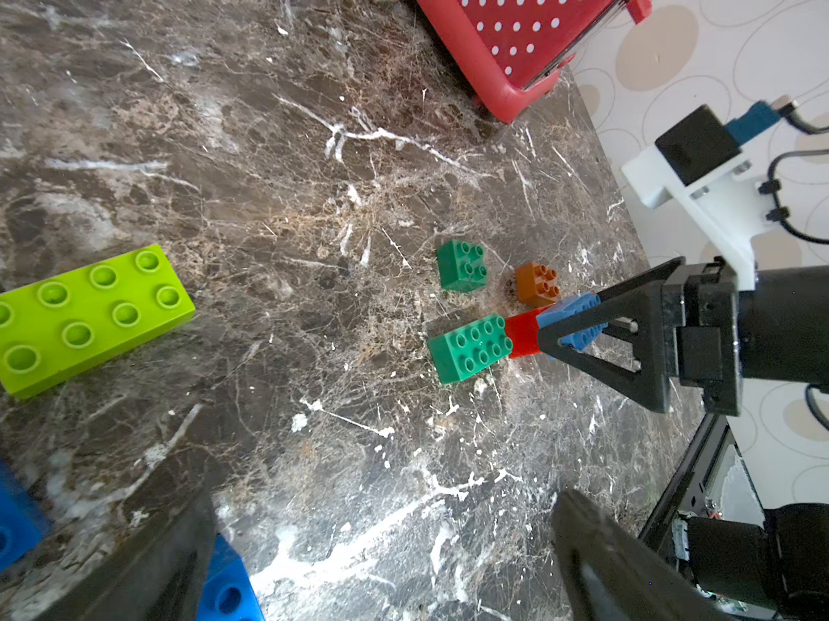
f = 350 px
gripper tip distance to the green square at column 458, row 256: 20.2 cm
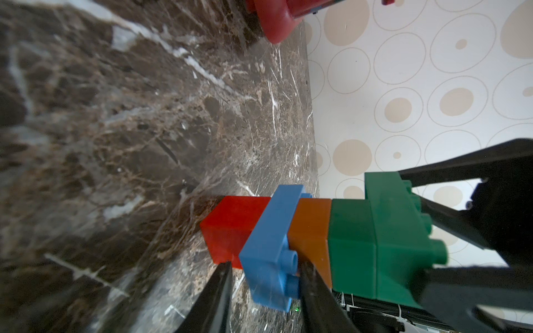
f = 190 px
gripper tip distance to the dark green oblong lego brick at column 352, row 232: 4.7 cm
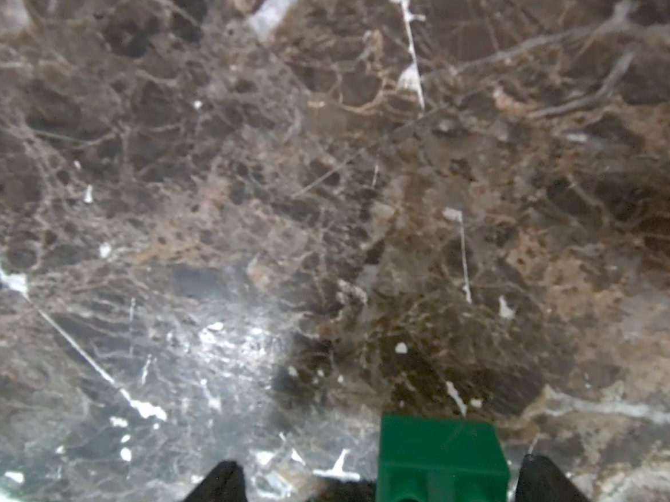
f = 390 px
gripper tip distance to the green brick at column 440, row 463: 1.4 cm
